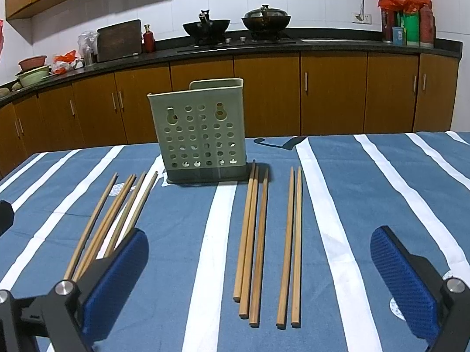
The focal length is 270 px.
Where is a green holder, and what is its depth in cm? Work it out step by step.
Position in the image: (200, 134)
Opposite edges: (157, 137), (245, 128)
Size in pixels = √((245 - 157)² + (137 - 128)²) = 88 px
True size ≈ 12.5 cm
Depth = focal length · true size / size in pixels = 270 · 12.5 / 88 = 38.4 cm
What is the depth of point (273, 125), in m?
1.560
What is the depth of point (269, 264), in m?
0.242
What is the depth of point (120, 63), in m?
1.379
